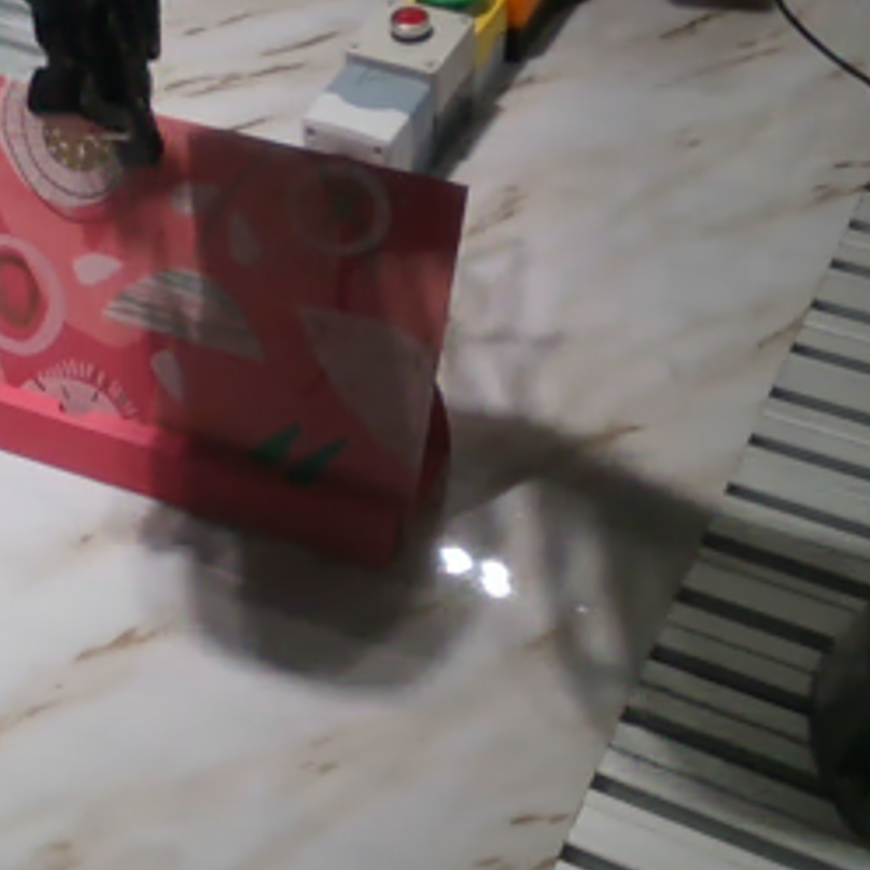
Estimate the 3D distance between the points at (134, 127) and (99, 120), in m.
0.05
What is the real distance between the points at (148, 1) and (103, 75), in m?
0.05
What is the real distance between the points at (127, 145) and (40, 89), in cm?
8.3
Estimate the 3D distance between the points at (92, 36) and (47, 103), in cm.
4.0
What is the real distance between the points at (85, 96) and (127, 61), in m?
0.04
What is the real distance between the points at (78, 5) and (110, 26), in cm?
2.2
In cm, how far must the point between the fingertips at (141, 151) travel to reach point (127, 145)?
2.7
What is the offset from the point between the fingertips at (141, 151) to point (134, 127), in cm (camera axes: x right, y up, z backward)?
0.0, 0.7, 2.9
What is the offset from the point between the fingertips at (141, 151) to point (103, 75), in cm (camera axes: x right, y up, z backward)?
-1.1, 2.4, 6.5
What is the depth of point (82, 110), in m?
0.75
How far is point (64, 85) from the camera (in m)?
0.74
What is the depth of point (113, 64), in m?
0.77
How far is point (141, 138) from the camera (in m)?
0.82
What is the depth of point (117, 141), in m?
0.82
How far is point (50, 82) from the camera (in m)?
0.74
